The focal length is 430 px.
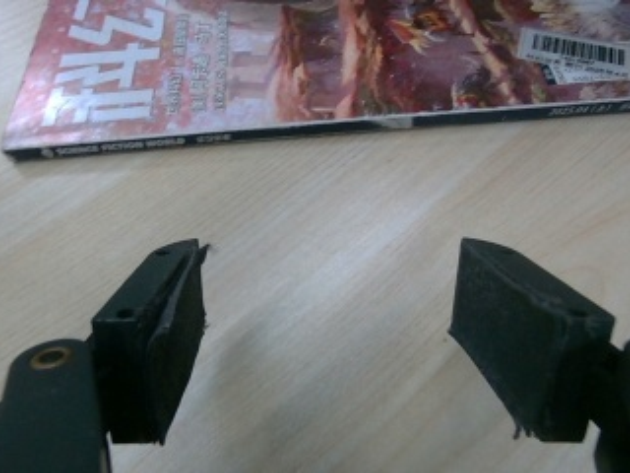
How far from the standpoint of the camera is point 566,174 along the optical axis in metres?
0.145

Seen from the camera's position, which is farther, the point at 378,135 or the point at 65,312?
the point at 378,135

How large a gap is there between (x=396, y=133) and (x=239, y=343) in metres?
0.091

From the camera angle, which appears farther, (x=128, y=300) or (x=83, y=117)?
(x=83, y=117)

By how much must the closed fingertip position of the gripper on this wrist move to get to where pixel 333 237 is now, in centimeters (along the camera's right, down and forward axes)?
(0.1, -0.7, 2.2)

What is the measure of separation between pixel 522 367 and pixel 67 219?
13.8 centimetres

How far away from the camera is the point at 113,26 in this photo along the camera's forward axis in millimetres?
177

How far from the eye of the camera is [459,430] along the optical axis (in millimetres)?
109

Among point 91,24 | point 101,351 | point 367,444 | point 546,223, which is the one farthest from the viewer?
point 91,24

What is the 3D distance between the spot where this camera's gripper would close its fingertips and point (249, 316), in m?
0.030

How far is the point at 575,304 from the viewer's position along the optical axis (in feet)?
0.219

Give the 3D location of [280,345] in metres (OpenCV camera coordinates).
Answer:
(-0.010, 0.031, 0.119)

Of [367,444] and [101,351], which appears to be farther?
[367,444]

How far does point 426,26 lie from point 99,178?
0.454 ft

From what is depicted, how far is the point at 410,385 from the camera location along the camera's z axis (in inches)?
4.50

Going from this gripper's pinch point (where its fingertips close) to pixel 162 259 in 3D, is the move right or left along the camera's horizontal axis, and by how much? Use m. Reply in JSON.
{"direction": "left", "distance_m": 0.035}

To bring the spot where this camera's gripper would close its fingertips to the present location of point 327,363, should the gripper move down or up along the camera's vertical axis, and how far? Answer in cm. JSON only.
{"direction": "down", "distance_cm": 2.7}

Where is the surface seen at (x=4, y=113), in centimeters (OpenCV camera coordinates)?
(-12.3, -4.9, 16.3)

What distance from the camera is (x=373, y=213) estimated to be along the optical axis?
0.457 ft

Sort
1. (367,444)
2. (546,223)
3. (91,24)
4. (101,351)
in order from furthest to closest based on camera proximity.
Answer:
(91,24) → (546,223) → (367,444) → (101,351)

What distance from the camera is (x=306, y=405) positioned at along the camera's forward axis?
11.2 cm

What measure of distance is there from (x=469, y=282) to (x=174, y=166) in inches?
4.21

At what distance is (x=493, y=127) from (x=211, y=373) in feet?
0.411

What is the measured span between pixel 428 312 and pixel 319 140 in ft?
0.230

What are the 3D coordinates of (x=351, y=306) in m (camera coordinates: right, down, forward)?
(0.010, 0.020, 0.125)

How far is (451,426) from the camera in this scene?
110 mm

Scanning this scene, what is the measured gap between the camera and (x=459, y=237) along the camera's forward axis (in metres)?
0.135
